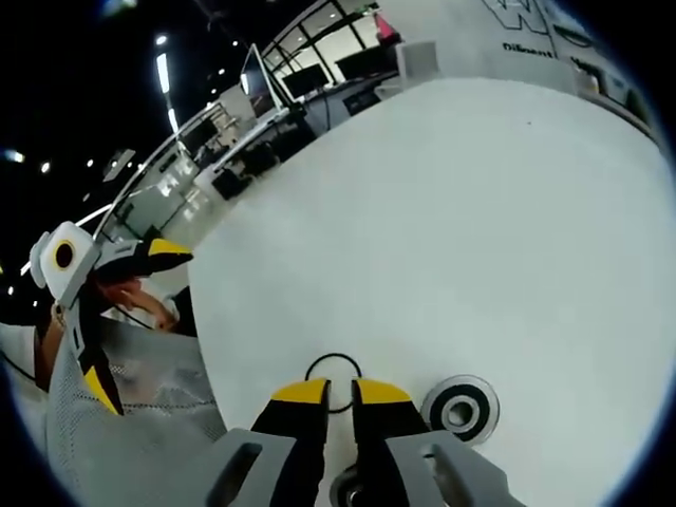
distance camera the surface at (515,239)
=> Roughly 139 millimeters.
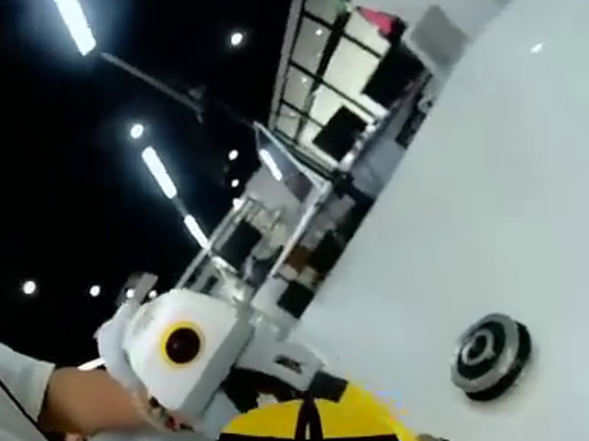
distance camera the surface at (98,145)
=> Roughly 2715 millimeters.
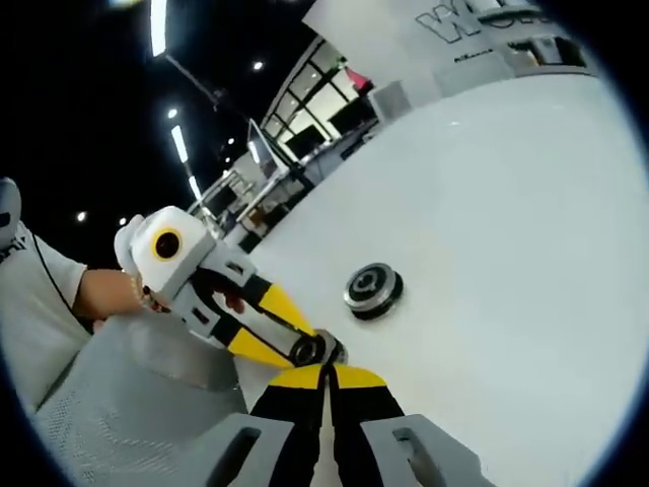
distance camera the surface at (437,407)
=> Roughly 75 millimeters.
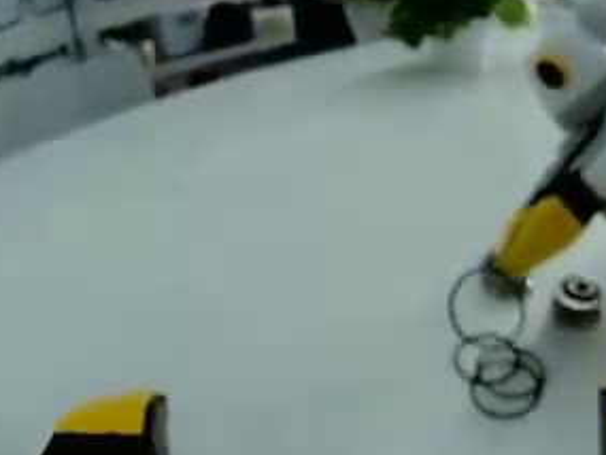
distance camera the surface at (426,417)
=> Roughly 239 millimeters.
